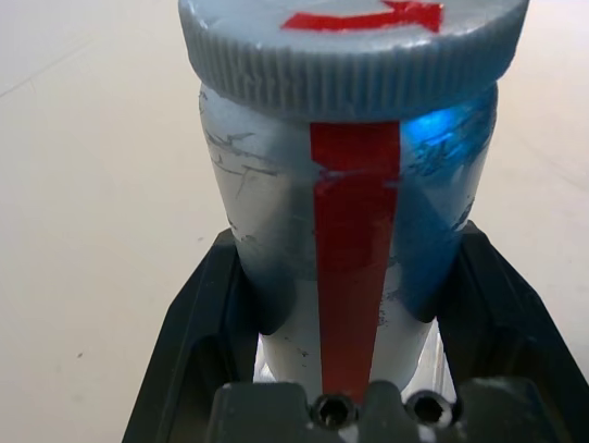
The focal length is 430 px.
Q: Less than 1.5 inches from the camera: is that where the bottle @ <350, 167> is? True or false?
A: false
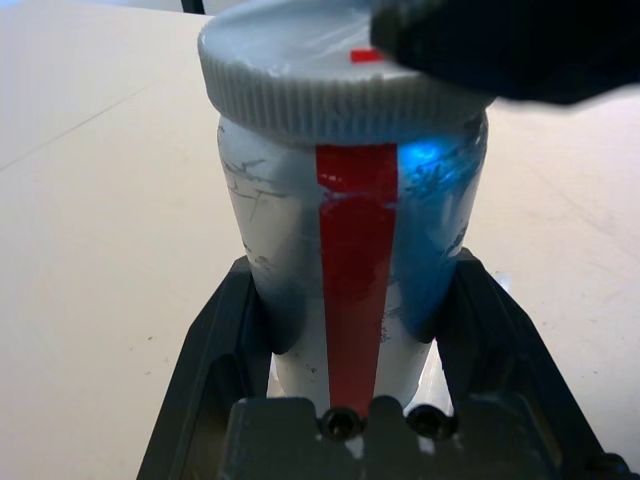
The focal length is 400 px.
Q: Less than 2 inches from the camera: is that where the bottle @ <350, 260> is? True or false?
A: false
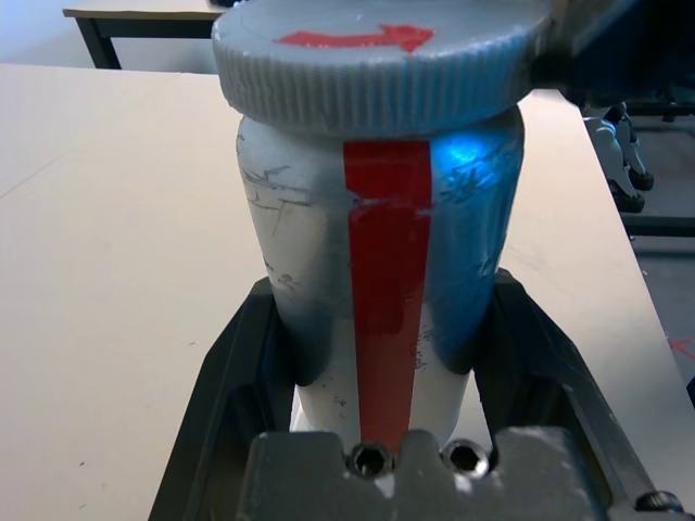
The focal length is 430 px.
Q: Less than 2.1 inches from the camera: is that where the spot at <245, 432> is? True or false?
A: false
